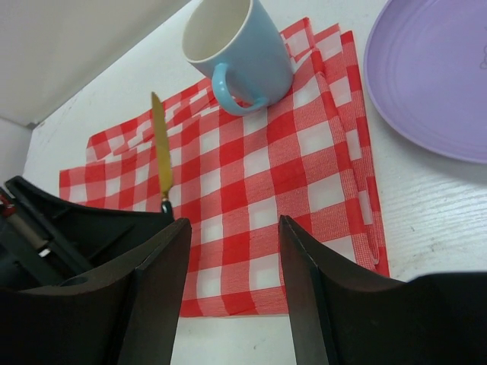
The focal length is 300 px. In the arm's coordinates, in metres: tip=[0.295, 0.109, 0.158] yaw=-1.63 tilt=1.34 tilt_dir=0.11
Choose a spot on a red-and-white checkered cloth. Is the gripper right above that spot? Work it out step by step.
Red-and-white checkered cloth: pixel (297, 161)
Where the gripper would land: (327, 257)
Gap right in the picture ≈ -0.017 m
Gap up in the picture ≈ 0.091 m
Picture right, in the arm's axes = (cos(yaw), sin(yaw)) = (cos(-1.63), sin(-1.63)) = (-0.059, -0.998)
Picture up, in the arm's axes = (-sin(yaw), cos(yaw)) = (0.998, -0.059)
Move = gap right × picture right + gap up × picture up = -0.017 × (-0.059, -0.998) + 0.091 × (0.998, -0.059) = (0.092, 0.012) m
Goal = tip + move = (0.295, 0.109) + (0.092, 0.012) = (0.387, 0.121) m
Length of the move = √(0.092² + 0.012²) = 0.093 m
Lined up (within 0.02 m)? 0.093 ≥ 0.02, so no
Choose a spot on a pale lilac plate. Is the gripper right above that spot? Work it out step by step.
Pale lilac plate: pixel (424, 62)
Where the gripper would land: (327, 257)
Gap right in the picture ≈ 0.102 m
Gap up in the picture ≈ 0.150 m
Picture right, in the arm's axes = (cos(yaw), sin(yaw)) = (cos(-1.63), sin(-1.63)) = (-0.059, -0.998)
Picture up, in the arm's axes = (-sin(yaw), cos(yaw)) = (0.998, -0.059)
Move = gap right × picture right + gap up × picture up = 0.102 × (-0.059, -0.998) + 0.150 × (0.998, -0.059) = (0.144, -0.111) m
Goal = tip + move = (0.295, 0.109) + (0.144, -0.111) = (0.439, -0.002) m
Length of the move = √(0.144² + (-0.111)²) = 0.182 m
Lined up (within 0.02 m)? 0.182 ≥ 0.02, so no
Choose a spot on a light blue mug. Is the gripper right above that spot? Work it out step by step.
Light blue mug: pixel (232, 41)
Where the gripper would land: (327, 257)
Gap right in the picture ≈ -0.019 m
Gap up in the picture ≈ 0.159 m
Picture right, in the arm's axes = (cos(yaw), sin(yaw)) = (cos(-1.63), sin(-1.63)) = (-0.059, -0.998)
Picture up, in the arm's axes = (-sin(yaw), cos(yaw)) = (0.998, -0.059)
Move = gap right × picture right + gap up × picture up = -0.019 × (-0.059, -0.998) + 0.159 × (0.998, -0.059) = (0.160, 0.010) m
Goal = tip + move = (0.295, 0.109) + (0.160, 0.010) = (0.455, 0.119) m
Length of the move = √(0.160² + 0.010²) = 0.160 m
Lined up (within 0.02 m)? 0.160 ≥ 0.02, so no
